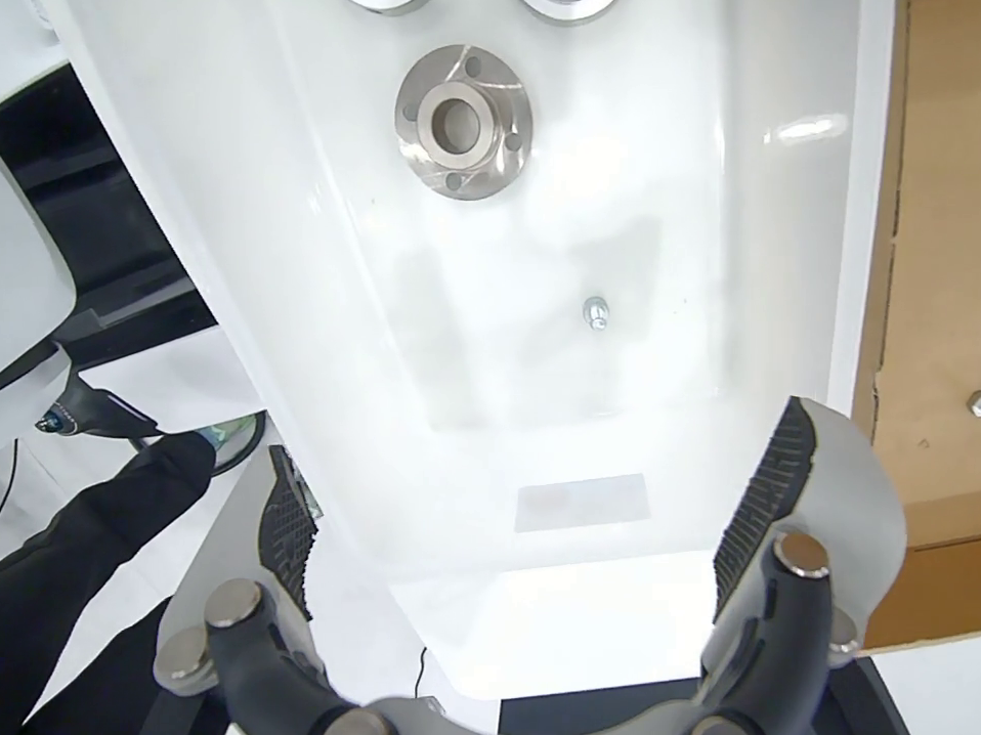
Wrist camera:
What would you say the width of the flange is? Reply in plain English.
The flange: about 2.2 inches.
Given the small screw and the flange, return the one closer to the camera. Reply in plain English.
The flange.
